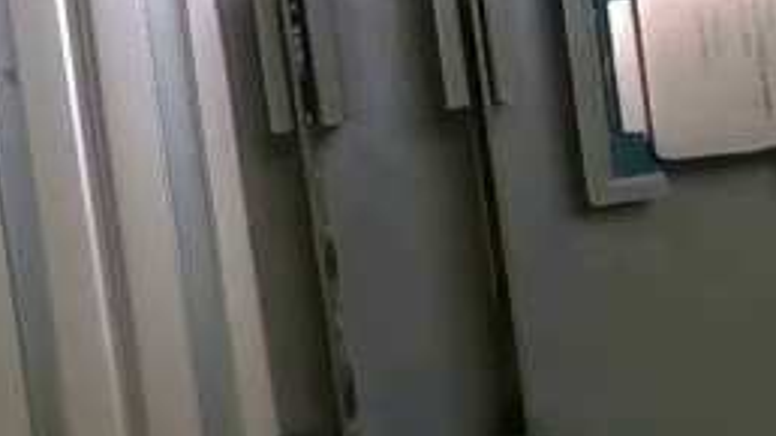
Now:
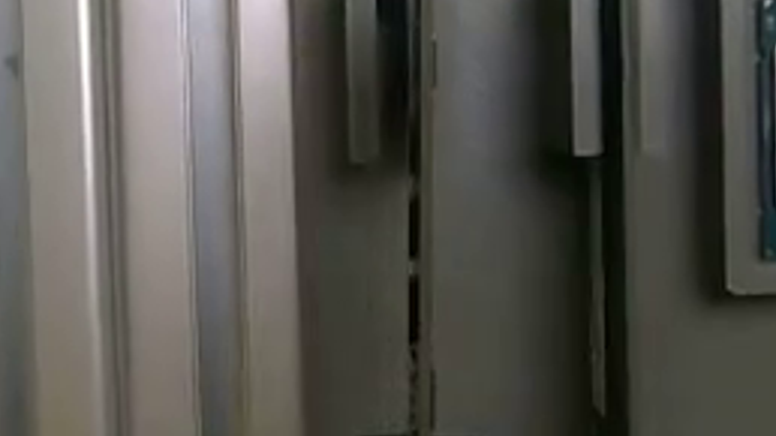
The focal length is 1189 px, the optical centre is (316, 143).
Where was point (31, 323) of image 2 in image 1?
[45, 282]
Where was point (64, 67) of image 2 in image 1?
[50, 75]
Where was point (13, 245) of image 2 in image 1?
[24, 221]
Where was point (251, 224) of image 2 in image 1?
[211, 186]
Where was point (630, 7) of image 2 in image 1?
out of view
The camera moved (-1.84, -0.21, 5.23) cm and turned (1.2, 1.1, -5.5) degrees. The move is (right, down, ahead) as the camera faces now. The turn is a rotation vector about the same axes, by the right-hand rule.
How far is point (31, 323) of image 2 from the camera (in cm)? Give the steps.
Match in image 1: (45, 282)
Lens distortion: small
Without the rotation = (45, 282) rotated by (-1.2, -1.1, 5.5) degrees = (7, 280)
Parallax in y = 280 − 323 = -43 px
Pixels from centre = 280 − 143 = 137 px
Depth = (focal length × move down − pixels from centre × move ahead) ÷ parallax = (1189 × (-0.21) − 137 × 5.23) ÷ (-43) = (-249.69 − 716.51) ÷ (-43) = -966.2 ÷ (-43) = 22.5 cm
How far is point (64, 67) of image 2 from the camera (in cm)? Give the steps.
Match in image 1: (50, 75)
Lens distortion: small
Without the rotation = (50, 75) rotated by (-1.2, -1.1, 5.5) degrees = (33, 73)
Parallax in x = 33 − 64 = -31 px
Pixels from centre = 33 − 316 = -283 px
Depth = (focal length × move right − pixels from centre × move ahead) ÷ parallax = (1189 × (-1.84) − (-283) × 5.23) ÷ (-31) = (-2187.76 − (-1480.09)) ÷ (-31) = -707.67 ÷ (-31) = 22.8 cm
